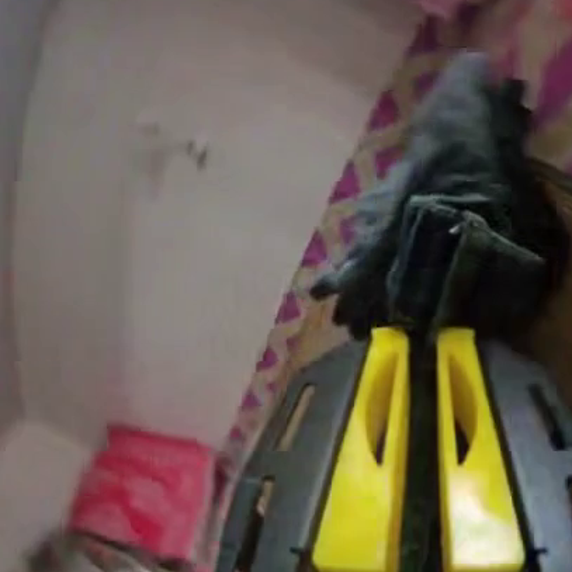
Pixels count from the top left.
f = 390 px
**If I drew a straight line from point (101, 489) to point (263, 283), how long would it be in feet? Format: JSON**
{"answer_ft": 6.4}

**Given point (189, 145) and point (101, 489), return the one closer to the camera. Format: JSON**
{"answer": "point (189, 145)"}

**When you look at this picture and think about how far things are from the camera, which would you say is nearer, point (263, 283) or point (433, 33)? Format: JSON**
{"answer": "point (433, 33)"}

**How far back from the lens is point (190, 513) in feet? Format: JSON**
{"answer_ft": 8.2}

